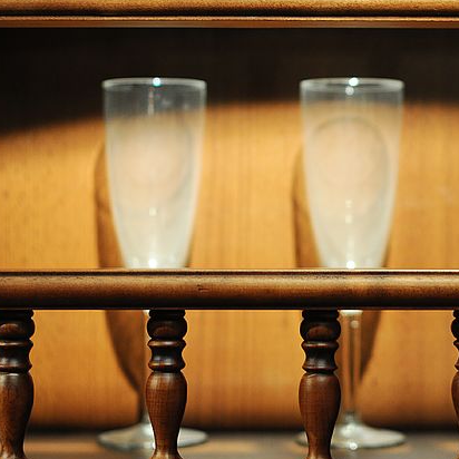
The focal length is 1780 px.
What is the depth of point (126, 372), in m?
0.98
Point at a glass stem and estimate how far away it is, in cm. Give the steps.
Location: (350, 364)
Edge pixels: (350, 422), (351, 310)
Size in the image = √((351 - 350)² + (422 - 310)²) = 112 px
True size ≈ 6.0 cm
Distance from the camera = focal length · true size / size in the image = 1780 · 6.0 / 112 = 95.4 cm
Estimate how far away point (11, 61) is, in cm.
98.3
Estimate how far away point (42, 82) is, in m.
0.98
